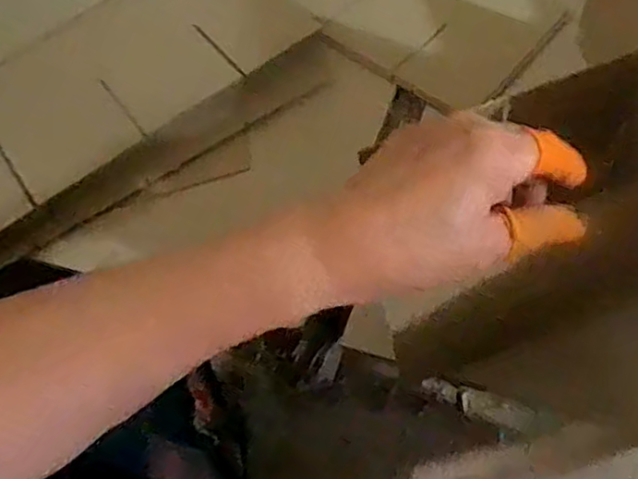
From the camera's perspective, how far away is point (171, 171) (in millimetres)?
558

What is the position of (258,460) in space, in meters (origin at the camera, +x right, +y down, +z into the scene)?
(-0.069, 0.269, 0.831)

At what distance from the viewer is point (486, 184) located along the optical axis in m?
0.247

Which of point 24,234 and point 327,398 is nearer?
point 24,234

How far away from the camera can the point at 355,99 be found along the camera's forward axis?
58.3 cm

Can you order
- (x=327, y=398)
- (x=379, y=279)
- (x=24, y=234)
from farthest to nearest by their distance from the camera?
(x=327, y=398), (x=24, y=234), (x=379, y=279)

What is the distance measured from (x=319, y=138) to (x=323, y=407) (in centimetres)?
40.1

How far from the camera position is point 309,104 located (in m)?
0.581

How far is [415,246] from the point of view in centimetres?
25.0

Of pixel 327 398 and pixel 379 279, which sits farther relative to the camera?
pixel 327 398

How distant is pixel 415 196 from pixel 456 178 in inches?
0.70

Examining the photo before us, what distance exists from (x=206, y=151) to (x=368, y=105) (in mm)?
154

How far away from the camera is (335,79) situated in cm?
57.7

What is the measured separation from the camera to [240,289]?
25.9 centimetres

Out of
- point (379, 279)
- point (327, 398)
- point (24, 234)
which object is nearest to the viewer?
point (379, 279)

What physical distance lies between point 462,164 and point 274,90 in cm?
35.4

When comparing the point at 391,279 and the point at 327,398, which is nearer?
the point at 391,279

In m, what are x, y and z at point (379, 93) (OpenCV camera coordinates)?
(0.058, -0.139, 0.582)

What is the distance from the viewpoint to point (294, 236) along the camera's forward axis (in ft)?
0.834

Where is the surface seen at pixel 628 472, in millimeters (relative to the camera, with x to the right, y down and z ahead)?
(380, 284, 757)

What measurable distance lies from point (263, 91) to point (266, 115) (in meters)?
0.022

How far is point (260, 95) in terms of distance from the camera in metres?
0.566

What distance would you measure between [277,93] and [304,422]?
0.454 metres
